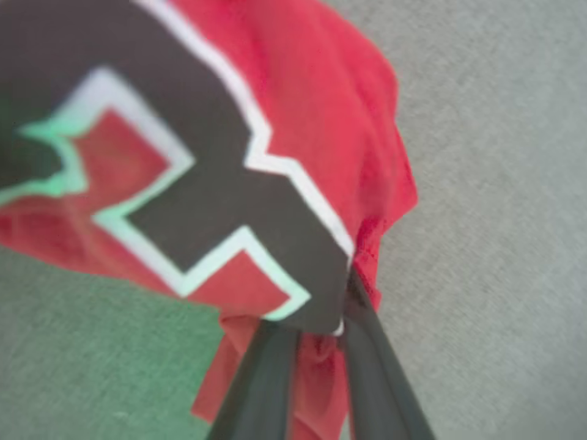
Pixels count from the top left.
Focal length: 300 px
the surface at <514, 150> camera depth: 135 mm
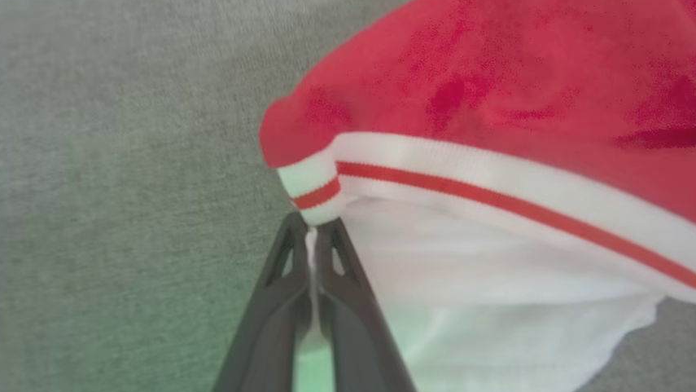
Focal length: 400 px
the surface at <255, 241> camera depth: 140 mm
